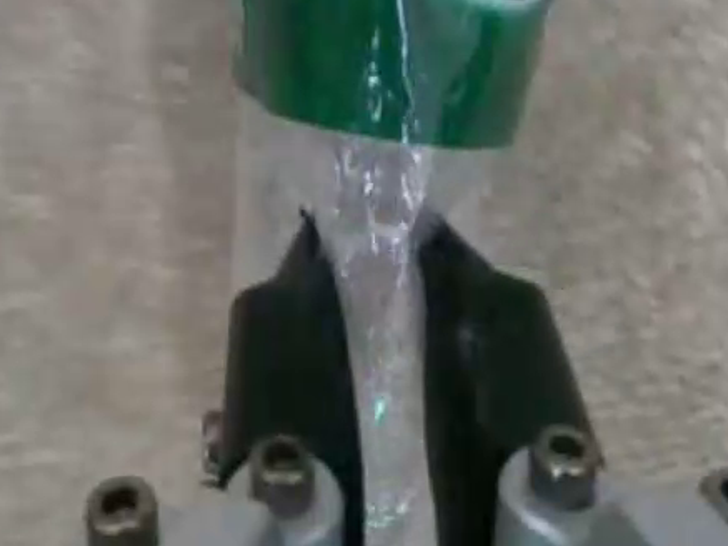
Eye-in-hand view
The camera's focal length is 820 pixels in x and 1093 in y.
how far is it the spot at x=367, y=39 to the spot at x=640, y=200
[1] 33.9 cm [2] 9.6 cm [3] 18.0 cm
[2]
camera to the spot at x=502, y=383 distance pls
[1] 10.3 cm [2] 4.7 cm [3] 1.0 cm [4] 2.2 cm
[1]
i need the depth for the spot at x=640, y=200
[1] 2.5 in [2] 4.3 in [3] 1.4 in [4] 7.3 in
[4]
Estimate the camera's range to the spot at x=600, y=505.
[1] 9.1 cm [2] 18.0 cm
[1]
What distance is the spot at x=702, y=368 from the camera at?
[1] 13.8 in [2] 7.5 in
[2]
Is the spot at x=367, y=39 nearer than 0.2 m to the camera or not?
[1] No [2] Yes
[2]
